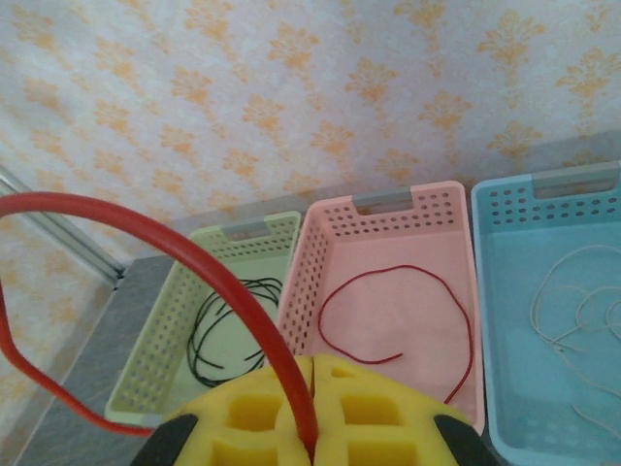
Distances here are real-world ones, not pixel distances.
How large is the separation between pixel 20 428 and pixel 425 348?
683 millimetres

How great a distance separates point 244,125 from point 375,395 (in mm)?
474

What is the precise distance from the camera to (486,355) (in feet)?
1.041

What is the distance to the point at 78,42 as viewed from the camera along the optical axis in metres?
0.448

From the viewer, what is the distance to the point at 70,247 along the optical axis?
741 mm

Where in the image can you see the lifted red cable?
(194,255)

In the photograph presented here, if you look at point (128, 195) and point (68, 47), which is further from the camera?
point (128, 195)

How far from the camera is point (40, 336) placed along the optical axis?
68.2 centimetres

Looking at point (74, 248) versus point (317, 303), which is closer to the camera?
point (317, 303)

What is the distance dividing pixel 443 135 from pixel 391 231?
150mm

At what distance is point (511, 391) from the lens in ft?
1.195

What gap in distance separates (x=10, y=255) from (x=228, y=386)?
77.7 cm

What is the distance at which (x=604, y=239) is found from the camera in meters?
0.426

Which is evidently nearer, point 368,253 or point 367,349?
point 367,349

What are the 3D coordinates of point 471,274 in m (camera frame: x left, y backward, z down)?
(-0.156, -0.375, 0.044)

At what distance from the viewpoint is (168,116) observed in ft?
1.674

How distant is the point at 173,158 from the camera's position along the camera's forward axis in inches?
22.35

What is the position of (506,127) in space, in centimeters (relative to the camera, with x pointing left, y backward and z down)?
(-22.6, -44.3, -12.0)
